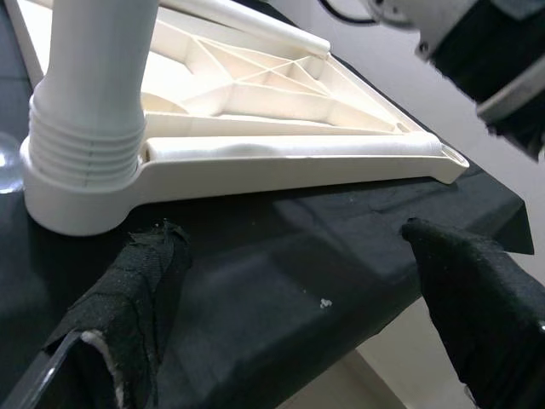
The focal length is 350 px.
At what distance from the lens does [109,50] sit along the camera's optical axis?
0.136m

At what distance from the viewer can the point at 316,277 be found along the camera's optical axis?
23.2 cm

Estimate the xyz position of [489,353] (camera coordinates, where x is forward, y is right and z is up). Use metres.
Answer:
(0.068, 0.042, -0.029)

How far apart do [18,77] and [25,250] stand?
16.4 cm

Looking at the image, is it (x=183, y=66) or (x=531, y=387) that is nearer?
(x=531, y=387)

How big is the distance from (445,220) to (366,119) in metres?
0.168

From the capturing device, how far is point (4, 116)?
0.719ft

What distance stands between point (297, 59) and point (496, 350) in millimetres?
551

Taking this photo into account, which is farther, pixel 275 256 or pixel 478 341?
pixel 275 256

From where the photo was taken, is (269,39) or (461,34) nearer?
(461,34)

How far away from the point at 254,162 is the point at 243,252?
6.7 centimetres

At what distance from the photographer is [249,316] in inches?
7.37

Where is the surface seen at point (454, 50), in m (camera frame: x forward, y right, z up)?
(0.181, 0.094, 0.081)

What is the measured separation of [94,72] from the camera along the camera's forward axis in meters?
0.140

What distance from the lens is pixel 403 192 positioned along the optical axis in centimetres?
39.1

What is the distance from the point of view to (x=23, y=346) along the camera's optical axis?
135 millimetres

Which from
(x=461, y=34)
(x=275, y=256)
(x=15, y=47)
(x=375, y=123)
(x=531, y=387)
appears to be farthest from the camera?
(x=375, y=123)

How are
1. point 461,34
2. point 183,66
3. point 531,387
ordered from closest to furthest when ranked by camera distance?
point 531,387 → point 461,34 → point 183,66

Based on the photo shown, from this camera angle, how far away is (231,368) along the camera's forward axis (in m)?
0.163

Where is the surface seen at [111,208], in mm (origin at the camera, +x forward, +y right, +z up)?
(180, -85, -2)

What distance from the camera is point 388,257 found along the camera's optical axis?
0.282 metres

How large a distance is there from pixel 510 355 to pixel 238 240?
17.6 cm

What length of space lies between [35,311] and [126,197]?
67mm
